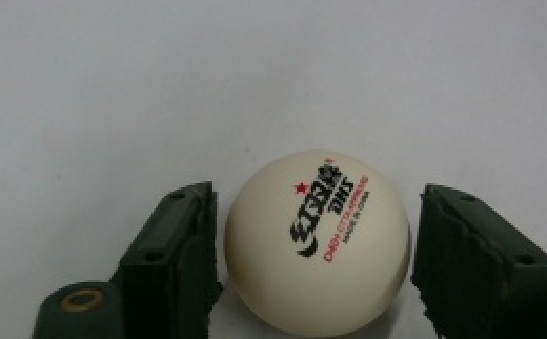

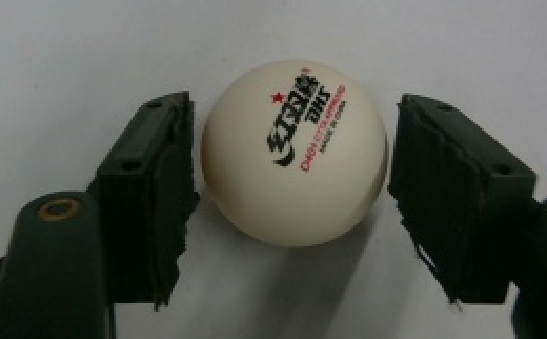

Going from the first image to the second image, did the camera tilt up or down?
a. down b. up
a
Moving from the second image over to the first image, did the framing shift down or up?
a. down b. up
b
